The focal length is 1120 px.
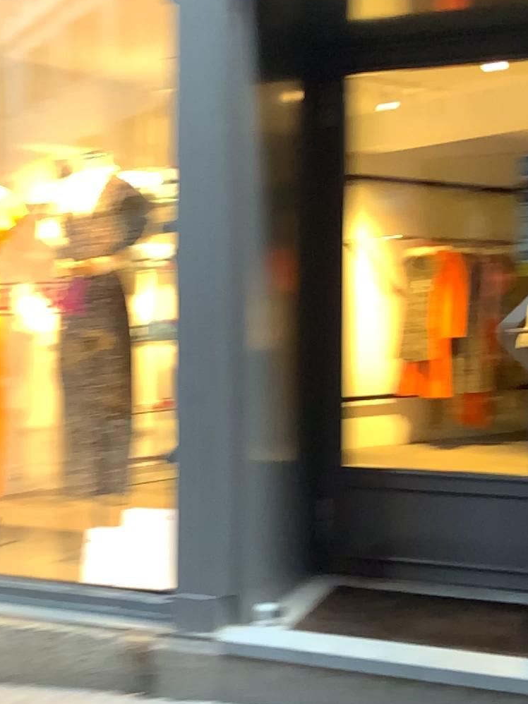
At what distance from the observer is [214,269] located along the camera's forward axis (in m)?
3.94

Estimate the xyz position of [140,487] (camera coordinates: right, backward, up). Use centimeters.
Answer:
(-53, -474, -57)

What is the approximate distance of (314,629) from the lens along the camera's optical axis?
12.9ft

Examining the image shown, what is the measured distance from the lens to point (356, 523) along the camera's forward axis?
4838 millimetres

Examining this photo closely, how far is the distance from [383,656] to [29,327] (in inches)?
82.7

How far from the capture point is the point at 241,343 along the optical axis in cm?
399

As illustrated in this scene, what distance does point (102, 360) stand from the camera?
470cm

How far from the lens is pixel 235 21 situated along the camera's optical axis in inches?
154

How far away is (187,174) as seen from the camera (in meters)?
3.95

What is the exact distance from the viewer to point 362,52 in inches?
172

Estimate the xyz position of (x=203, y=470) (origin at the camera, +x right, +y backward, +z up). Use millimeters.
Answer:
(-215, -3989, -424)

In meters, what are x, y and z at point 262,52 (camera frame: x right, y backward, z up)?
(-0.01, -4.12, 1.09)

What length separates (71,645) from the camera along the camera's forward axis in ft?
13.7
